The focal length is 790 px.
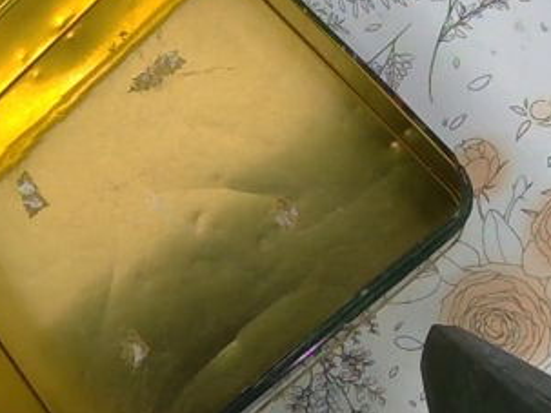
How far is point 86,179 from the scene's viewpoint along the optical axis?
311mm

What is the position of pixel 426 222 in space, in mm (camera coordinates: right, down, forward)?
(52, 6, 282)

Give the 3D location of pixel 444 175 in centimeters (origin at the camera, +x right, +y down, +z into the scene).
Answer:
(5.4, -1.0, 26.2)

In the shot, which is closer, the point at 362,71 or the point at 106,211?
the point at 362,71

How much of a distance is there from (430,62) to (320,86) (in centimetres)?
4.0

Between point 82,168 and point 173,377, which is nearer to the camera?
point 173,377

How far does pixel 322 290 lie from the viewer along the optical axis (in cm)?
28.5

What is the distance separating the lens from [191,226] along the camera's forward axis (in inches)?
11.77

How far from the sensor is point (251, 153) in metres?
0.30

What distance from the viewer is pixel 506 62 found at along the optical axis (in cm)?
29.2

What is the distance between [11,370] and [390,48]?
189 mm

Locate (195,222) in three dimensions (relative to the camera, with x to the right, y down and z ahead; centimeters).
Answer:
(-3.1, 0.6, 29.9)

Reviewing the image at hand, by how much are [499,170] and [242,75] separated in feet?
0.33

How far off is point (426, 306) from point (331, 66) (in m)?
0.09

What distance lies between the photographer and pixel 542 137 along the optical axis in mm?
285

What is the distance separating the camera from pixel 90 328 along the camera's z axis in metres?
0.30

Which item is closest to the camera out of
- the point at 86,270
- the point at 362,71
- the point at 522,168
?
the point at 362,71

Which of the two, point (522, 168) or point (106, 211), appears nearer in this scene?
point (522, 168)

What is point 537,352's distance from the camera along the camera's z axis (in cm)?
27.2

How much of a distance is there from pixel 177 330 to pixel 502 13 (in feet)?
0.54

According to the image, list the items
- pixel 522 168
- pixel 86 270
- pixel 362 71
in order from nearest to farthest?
1. pixel 362 71
2. pixel 522 168
3. pixel 86 270

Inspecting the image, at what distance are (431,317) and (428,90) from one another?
0.08m

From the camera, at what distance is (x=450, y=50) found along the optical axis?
11.68 inches
